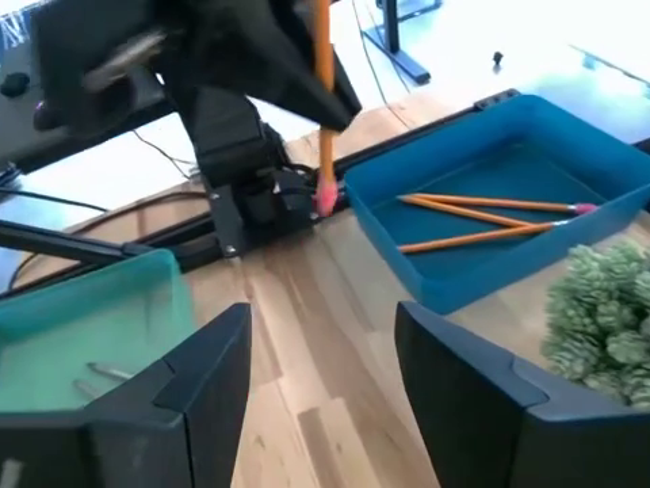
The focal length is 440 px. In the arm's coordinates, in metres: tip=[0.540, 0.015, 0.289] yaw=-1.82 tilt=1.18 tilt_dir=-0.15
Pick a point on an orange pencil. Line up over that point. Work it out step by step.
Orange pencil: at (409, 198)
Where the gripper would land: below the picture
Error right in the picture ≈ 0.073 m
Error up in the picture ≈ 0.354 m
Picture right, in the arm's axes = (cos(yaw), sin(yaw)) = (cos(-1.82), sin(-1.82)) = (-0.247, -0.969)
Picture up, in the arm's axes = (-sin(yaw), cos(yaw)) = (0.969, -0.247)
Move = error right × picture right + error up × picture up = 0.073 × (-0.247, -0.969) + 0.354 × (0.969, -0.247) = (0.325, -0.158) m
Target = tip + move = (0.540, 0.015) + (0.325, -0.158) = (0.865, -0.143) m
Length of the move = √(0.325² + (-0.158)²) = 0.361 m
Lined up before the move (within 0.02 m)? 0.361 ≥ 0.02, so no
